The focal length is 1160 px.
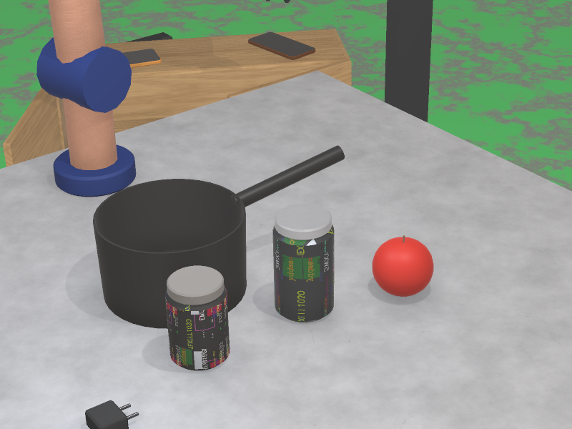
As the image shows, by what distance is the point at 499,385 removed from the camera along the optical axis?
1380 millimetres

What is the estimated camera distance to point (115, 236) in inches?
62.79

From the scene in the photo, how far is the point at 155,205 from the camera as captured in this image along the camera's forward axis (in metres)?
1.621

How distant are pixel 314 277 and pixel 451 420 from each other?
258 mm

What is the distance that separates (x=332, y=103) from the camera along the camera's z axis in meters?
2.106

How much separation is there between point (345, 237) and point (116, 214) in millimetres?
336

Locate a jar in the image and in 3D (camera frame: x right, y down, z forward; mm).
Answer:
(303, 262), at (22, 60, 1450)

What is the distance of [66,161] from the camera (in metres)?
1.843

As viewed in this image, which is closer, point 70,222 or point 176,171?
point 70,222

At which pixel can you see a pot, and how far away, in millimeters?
(176, 229), 1644 millimeters

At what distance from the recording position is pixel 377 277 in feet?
5.021

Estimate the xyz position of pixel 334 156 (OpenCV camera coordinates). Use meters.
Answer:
(0.068, -0.080, 1.612)

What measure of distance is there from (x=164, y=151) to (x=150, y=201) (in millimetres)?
341

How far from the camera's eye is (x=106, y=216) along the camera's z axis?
1.564 meters

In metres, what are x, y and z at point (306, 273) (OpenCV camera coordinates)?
(0.026, 0.074, 1.458)

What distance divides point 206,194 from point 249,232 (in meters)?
0.127

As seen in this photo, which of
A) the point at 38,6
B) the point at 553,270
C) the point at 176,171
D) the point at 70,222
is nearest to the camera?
the point at 553,270

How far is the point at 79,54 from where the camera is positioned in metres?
1.719

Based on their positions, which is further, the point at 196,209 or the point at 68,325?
the point at 196,209
